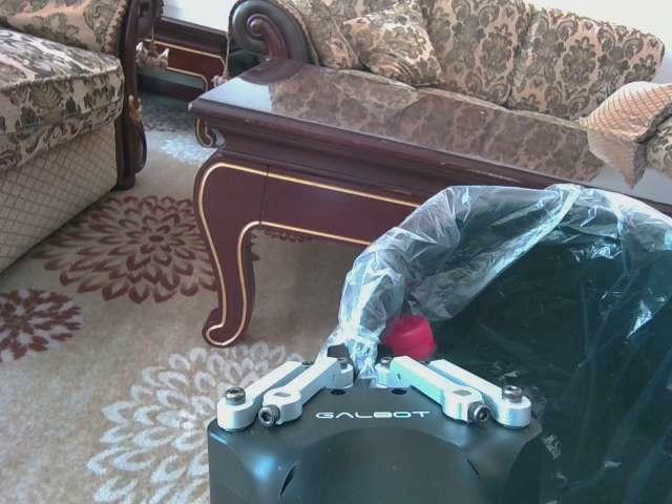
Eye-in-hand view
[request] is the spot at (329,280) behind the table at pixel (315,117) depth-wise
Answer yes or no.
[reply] yes
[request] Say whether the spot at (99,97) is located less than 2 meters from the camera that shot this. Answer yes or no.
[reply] yes
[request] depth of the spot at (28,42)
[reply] about 92.3 centimeters
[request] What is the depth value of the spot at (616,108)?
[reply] about 204.2 centimeters
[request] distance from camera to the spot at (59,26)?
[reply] about 103.8 centimeters
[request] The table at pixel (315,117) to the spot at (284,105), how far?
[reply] about 6.8 centimeters
